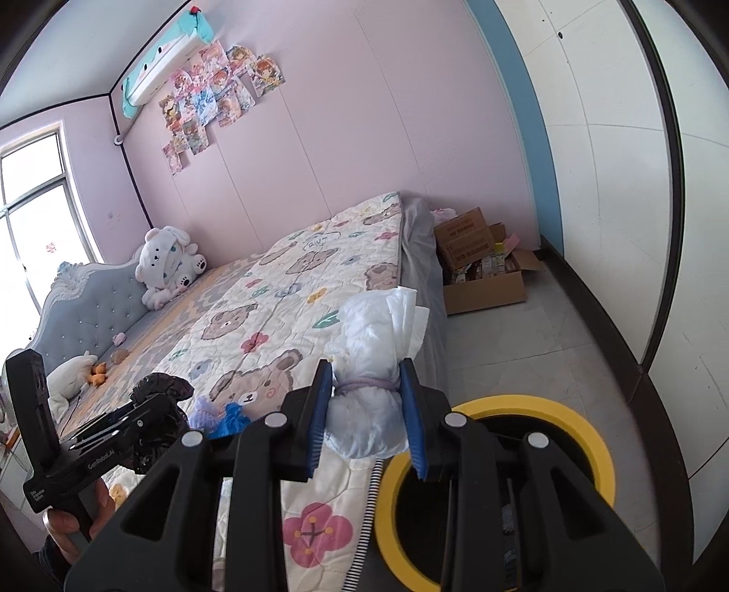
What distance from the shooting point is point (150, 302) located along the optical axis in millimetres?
1747

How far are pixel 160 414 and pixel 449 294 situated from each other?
1343 millimetres

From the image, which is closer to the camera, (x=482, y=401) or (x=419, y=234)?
(x=482, y=401)

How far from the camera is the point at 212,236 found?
197.8 centimetres

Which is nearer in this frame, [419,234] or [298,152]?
[419,234]

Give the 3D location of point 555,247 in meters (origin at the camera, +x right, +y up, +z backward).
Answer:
(0.978, 0.246, -1.196)

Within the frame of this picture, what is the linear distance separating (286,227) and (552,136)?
1.64m

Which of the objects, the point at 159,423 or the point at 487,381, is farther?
the point at 487,381

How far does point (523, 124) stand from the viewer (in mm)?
1049

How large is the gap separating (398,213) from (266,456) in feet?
4.14

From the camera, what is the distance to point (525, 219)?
55.78 inches

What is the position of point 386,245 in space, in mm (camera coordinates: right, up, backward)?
(67, 164, -907)

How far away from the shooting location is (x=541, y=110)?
788mm

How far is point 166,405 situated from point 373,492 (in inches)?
9.11

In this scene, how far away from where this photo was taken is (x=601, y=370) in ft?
2.43

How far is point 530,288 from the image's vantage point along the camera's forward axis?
1.33 metres

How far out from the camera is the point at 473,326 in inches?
50.12
